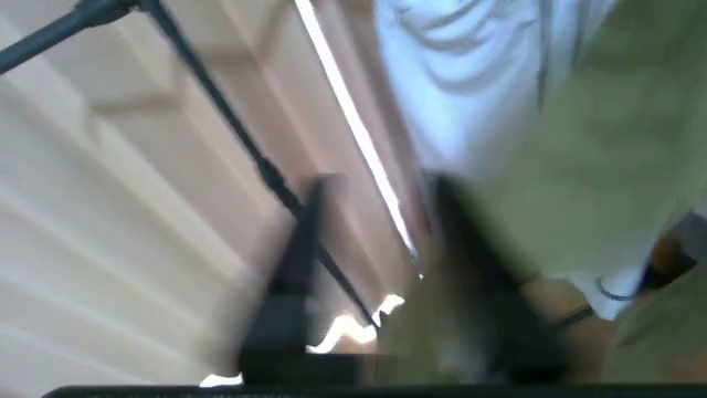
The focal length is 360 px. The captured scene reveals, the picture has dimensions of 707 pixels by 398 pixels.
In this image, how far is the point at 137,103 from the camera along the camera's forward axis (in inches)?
25.09

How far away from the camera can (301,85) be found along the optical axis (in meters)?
0.702

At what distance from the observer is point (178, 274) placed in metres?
0.964

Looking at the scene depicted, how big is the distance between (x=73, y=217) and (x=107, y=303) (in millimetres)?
309

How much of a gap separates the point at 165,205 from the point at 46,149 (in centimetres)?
23.0

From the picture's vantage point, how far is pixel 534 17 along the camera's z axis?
464mm

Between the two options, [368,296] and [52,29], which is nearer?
[52,29]

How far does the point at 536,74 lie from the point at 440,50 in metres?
0.160

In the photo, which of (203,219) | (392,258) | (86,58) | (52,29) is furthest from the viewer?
(392,258)

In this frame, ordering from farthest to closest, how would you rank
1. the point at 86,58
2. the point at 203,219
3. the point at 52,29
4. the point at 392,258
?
the point at 392,258 > the point at 203,219 > the point at 86,58 > the point at 52,29

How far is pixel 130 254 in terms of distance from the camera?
87.7cm

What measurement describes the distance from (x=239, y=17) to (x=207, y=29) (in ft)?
0.195

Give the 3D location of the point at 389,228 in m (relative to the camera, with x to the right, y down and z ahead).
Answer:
(0.110, 0.077, 0.996)

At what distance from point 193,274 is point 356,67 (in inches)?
27.51

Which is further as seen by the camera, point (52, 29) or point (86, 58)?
point (86, 58)

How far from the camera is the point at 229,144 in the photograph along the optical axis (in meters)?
0.773

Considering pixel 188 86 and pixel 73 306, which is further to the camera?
pixel 73 306

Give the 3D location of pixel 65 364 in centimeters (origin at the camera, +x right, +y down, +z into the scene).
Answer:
(-85.7, 49.5, 108.3)

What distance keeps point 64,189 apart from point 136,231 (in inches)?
6.64

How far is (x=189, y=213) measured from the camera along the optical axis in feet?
2.616

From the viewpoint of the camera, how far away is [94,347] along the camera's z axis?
1.067 m

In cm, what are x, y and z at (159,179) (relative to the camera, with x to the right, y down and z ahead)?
(-38.2, -4.2, 72.2)

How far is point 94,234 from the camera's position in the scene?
32.03 inches
